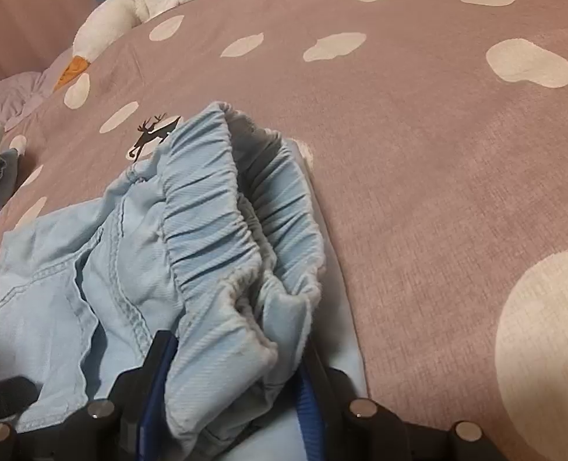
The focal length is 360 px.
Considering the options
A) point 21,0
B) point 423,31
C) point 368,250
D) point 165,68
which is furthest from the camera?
point 21,0

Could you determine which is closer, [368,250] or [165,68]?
[368,250]

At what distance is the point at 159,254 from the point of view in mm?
114

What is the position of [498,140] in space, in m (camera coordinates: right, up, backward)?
(0.105, 0.044, -0.147)

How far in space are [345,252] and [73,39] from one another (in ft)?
5.071

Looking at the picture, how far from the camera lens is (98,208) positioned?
177 millimetres

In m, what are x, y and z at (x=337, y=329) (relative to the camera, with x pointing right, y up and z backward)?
(0.019, -0.033, -0.118)

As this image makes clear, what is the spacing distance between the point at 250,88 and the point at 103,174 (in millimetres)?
169

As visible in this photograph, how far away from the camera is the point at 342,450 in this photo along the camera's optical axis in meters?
0.066

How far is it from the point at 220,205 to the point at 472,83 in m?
0.179

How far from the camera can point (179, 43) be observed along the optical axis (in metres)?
0.484

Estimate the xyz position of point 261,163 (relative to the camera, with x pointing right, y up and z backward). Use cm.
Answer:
(-0.9, 2.8, -14.6)

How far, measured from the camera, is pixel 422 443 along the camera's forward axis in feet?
0.222

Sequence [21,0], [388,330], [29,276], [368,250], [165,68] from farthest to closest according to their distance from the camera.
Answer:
[21,0] → [165,68] → [29,276] → [368,250] → [388,330]

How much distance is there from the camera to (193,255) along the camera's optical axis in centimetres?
10.6

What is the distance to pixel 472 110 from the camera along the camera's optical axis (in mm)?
170

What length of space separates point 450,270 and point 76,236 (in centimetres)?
18.6

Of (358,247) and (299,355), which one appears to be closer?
(299,355)

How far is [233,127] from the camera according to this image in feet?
0.433

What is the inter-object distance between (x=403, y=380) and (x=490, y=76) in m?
0.193

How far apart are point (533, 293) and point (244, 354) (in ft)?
0.311

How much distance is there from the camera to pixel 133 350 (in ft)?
0.410
